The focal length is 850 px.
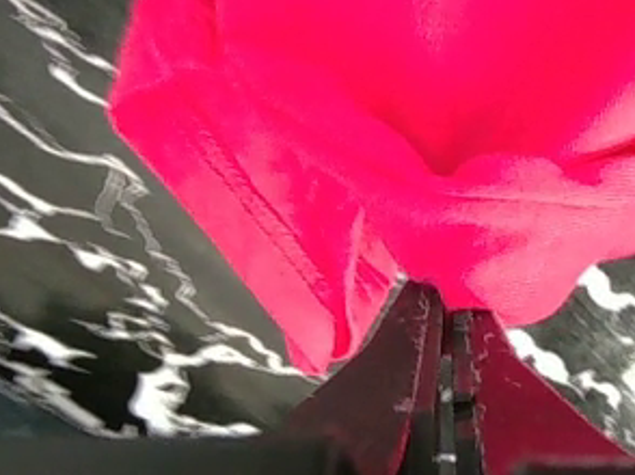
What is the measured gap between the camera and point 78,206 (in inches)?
10.57

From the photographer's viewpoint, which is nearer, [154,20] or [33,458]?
[33,458]

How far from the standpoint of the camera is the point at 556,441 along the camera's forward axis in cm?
7.8

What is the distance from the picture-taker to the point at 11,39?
24.6 cm

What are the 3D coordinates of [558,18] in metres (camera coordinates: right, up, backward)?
(0.048, 0.044, -0.161)

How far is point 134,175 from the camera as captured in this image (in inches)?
10.35

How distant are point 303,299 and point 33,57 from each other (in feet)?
0.335

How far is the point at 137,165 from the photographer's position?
0.858ft

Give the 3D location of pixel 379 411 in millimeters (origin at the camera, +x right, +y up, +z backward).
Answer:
(7, -18, -90)

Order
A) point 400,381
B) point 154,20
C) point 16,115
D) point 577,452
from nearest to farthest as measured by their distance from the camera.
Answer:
point 577,452
point 400,381
point 154,20
point 16,115

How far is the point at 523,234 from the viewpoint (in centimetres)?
14.2

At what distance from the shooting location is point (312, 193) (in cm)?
20.5

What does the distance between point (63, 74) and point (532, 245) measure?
0.522 ft

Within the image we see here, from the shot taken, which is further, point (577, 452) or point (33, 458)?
point (577, 452)

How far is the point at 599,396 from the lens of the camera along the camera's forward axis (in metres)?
0.294

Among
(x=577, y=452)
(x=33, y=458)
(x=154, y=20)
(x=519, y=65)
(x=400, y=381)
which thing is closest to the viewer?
(x=33, y=458)

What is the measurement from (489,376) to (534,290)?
0.173ft

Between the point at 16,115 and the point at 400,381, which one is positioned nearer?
the point at 400,381

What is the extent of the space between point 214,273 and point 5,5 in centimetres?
9.8

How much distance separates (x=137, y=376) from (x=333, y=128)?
0.163 m

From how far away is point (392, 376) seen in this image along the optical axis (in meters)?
0.100

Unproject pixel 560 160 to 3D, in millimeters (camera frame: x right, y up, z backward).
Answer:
(43, 14, -144)
